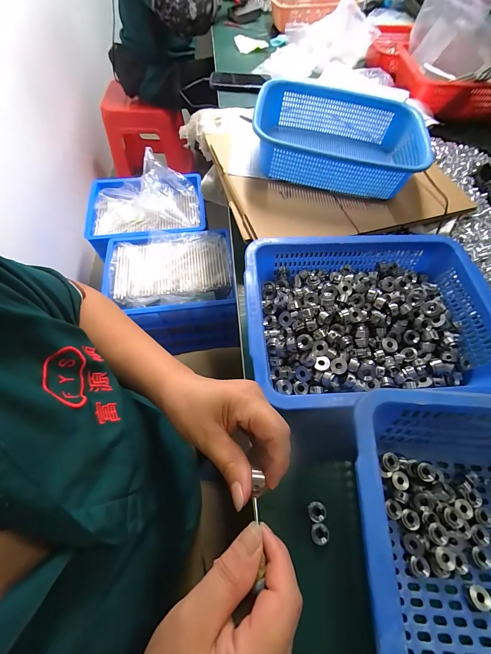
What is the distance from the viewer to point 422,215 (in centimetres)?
47.8

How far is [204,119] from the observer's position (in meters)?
0.626

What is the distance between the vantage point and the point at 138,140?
1.422m

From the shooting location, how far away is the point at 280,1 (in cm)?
92.2

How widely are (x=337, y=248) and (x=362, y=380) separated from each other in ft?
0.608

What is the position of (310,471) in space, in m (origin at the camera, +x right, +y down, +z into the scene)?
(0.084, 0.186, 0.359)

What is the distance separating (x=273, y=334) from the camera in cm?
37.0

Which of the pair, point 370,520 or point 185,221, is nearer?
point 370,520

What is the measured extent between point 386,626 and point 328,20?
1.170m

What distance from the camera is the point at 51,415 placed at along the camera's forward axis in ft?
0.574

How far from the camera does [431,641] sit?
0.880 feet

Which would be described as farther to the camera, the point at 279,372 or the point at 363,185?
the point at 363,185

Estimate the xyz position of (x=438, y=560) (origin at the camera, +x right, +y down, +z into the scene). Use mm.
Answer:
(199, 242, 289)

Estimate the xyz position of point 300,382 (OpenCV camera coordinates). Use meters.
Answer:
(0.068, 0.069, 0.348)

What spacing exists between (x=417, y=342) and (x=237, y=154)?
662 mm

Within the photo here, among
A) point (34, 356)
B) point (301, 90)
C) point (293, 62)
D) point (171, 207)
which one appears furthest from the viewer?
point (171, 207)

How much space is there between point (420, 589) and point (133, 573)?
0.962ft

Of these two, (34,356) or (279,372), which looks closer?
(34,356)

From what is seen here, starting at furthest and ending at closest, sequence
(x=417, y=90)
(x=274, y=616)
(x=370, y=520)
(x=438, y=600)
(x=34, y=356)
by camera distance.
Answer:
(x=417, y=90)
(x=438, y=600)
(x=370, y=520)
(x=34, y=356)
(x=274, y=616)

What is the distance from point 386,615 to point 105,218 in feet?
3.884

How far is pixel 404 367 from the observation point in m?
0.349

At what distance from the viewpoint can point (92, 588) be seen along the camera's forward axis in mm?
167

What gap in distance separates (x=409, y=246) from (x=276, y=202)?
0.216m
